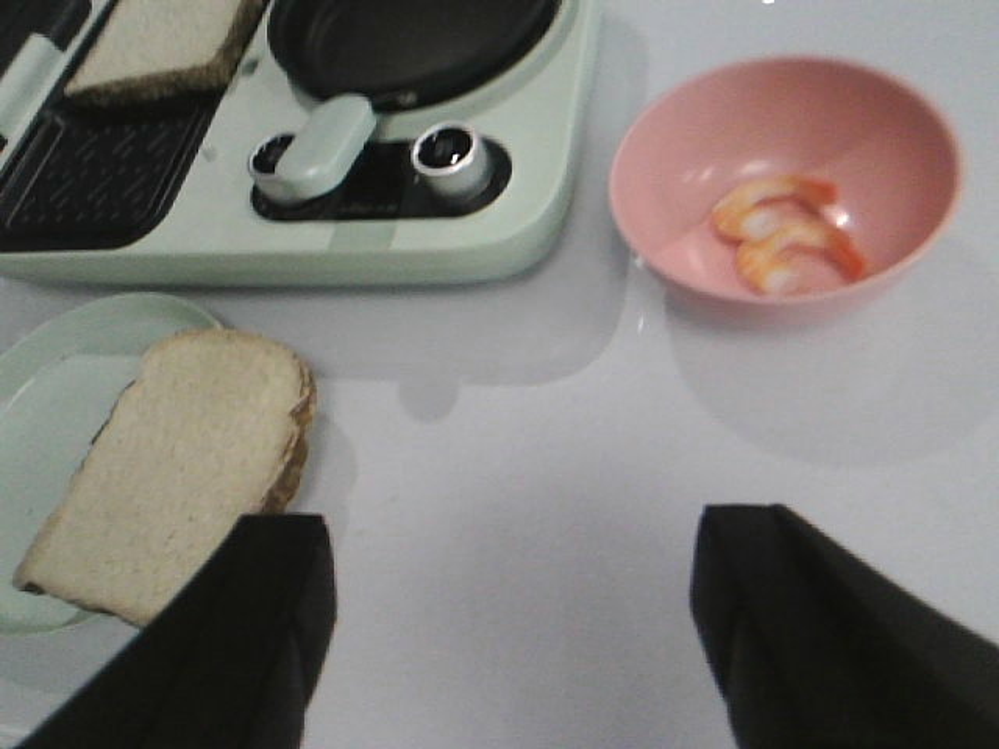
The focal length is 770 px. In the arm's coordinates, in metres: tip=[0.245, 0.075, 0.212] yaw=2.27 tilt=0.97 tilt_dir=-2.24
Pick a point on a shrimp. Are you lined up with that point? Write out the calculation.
Shrimp: at (740, 217)
Where the gripper would land if it went straight down: (671, 736)
Gap right in the picture ~ 0.061 m
Gap up in the picture ~ 0.203 m
Picture right, in the arm's axes = (cos(yaw), sin(yaw)) = (cos(2.27), sin(2.27)) = (-0.644, 0.765)
Picture up, in the arm's axes = (-sin(yaw), cos(yaw)) = (-0.765, -0.644)
Move = gap right * picture right + gap up * picture up = 0.061 * (-0.644, 0.765) + 0.203 * (-0.765, -0.644) = (-0.195, -0.084) m
Target = tip + move = (0.245, 0.075) + (-0.195, -0.084) = (0.050, -0.009) m
Length of the move = sqrt((-0.195)**2 + (-0.084)**2) = 0.212 m
Lined up (within 0.02 m)? 0.212 >= 0.02, so no
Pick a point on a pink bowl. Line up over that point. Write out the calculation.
Pink bowl: at (834, 120)
Where the gripper would land if it went straight down: (671, 736)
Gap right in the picture ~ 0.106 m
Gap up in the picture ~ 0.231 m
Picture right, in the arm's axes = (cos(yaw), sin(yaw)) = (cos(2.27), sin(2.27)) = (-0.644, 0.765)
Picture up, in the arm's axes = (-sin(yaw), cos(yaw)) = (-0.765, -0.644)
Move = gap right * picture right + gap up * picture up = 0.106 * (-0.644, 0.765) + 0.231 * (-0.765, -0.644) = (-0.245, -0.068) m
Target = tip + move = (0.245, 0.075) + (-0.245, -0.068) = (0.000, 0.007) m
Length of the move = sqrt((-0.245)**2 + (-0.068)**2) = 0.254 m
Lined up before the move (within 0.02 m)? 0.254 >= 0.02, so no
